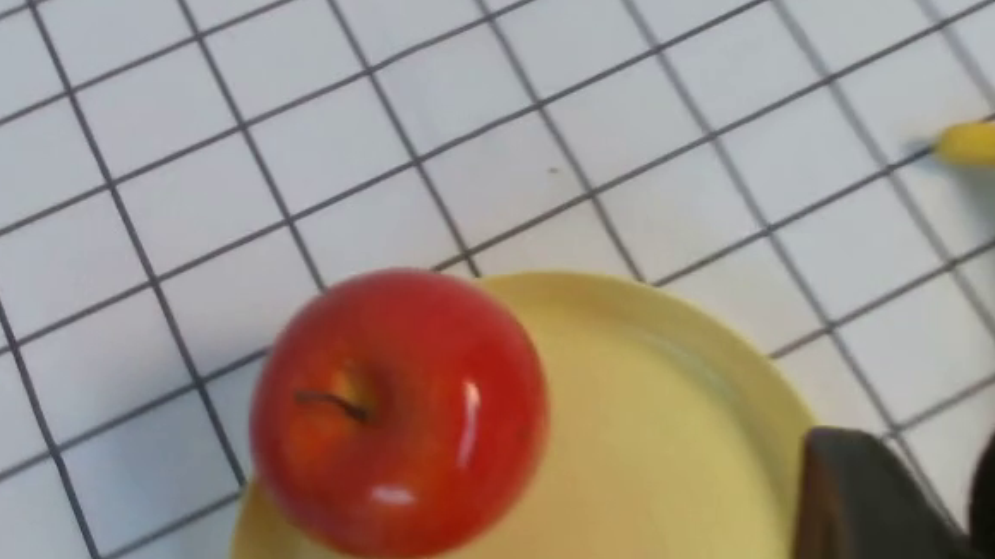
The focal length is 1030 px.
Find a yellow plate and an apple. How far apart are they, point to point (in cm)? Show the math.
Yellow plate: at (645, 539), depth ≈ 33.8 cm
Apple: at (402, 407), depth ≈ 26.6 cm
Offset across the image ≈ 8.7 cm
Depth offset = 33.8 - 26.6 = 7.2 cm
Distance = sqrt(offset across the image^2 + depth offset^2) = sqrt(8.7^2 + 7.2^2) = 11.3 cm
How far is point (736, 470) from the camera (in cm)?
10.1
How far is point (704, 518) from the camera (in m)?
0.339
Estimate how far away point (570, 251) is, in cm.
36.4
